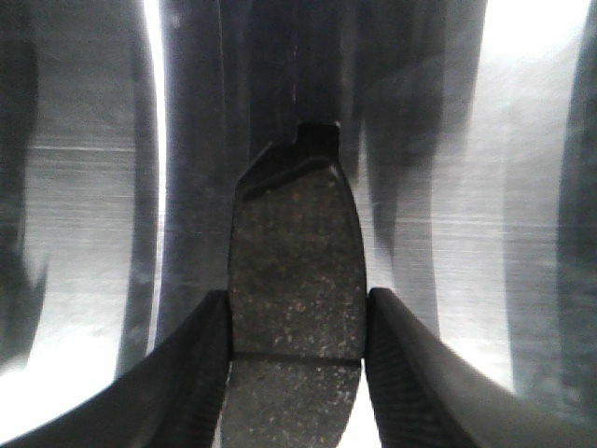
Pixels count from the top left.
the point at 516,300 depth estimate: 16 cm
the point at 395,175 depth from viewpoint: 14 cm
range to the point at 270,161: 11 cm
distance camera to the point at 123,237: 16 cm
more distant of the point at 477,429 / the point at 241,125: the point at 241,125
